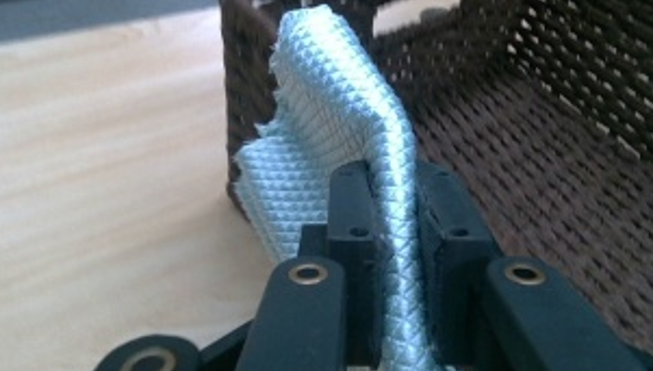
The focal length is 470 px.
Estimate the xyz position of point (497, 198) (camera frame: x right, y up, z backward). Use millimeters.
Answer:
(101, -8, -274)

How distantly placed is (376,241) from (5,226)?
22.2cm

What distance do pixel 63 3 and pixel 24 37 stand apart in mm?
183

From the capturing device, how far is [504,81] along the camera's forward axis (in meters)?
0.347

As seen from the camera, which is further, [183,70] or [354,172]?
[183,70]

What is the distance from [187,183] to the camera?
263mm

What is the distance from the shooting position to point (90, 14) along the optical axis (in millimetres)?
1302

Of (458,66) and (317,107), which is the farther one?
(458,66)

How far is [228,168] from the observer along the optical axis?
0.886 ft

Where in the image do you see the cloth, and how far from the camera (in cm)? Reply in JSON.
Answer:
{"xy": [359, 118], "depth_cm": 10.6}

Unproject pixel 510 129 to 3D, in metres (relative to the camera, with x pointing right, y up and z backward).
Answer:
(0.125, 0.038, -0.314)

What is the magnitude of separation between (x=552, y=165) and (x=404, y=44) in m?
0.125

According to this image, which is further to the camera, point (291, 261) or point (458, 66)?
point (458, 66)

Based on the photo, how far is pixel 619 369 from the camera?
52 millimetres

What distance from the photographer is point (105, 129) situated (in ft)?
0.924

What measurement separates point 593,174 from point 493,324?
0.274 metres

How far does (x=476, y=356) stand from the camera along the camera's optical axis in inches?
3.05

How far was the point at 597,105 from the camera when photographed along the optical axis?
321mm
